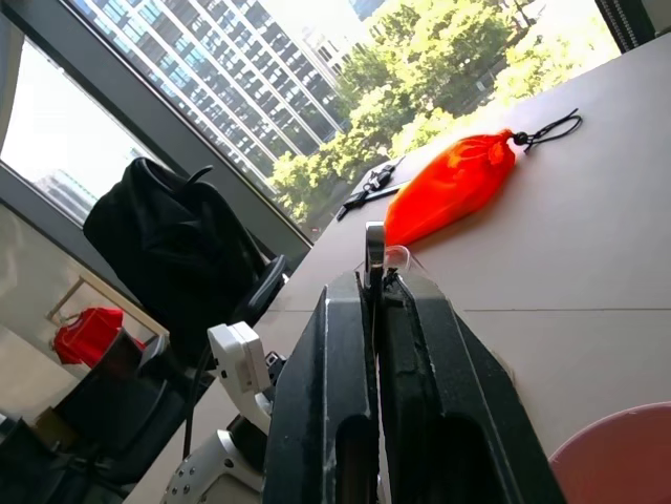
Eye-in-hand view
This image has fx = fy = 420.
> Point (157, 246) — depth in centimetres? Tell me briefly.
94.4 centimetres.
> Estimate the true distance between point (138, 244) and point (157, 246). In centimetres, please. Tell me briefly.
I'd say 6.2 centimetres.
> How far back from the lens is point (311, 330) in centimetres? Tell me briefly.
Point (311, 330) sits about 7.4 centimetres away.
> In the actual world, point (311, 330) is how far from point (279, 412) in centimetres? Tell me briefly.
About 1.7 centimetres, straight-line.
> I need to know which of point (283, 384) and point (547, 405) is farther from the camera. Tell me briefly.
Looks like point (547, 405).
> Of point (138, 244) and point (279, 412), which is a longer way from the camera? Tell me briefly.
That's point (138, 244).
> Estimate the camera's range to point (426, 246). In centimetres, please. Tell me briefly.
It's 52.8 centimetres away.
